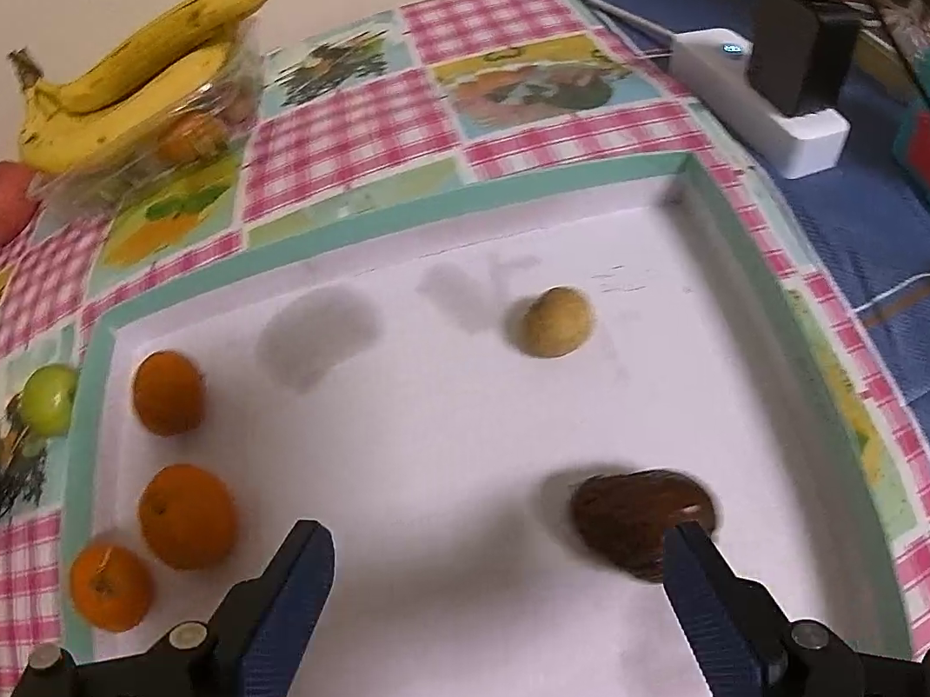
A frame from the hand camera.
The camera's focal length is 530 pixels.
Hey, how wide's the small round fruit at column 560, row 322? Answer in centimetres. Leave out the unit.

3.2

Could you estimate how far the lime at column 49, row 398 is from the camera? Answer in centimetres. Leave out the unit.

19.4

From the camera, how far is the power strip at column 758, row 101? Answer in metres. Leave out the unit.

0.224

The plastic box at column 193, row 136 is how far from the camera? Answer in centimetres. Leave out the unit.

28.0

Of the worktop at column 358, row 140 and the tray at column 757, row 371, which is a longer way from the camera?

worktop

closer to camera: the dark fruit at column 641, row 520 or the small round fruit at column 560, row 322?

dark fruit

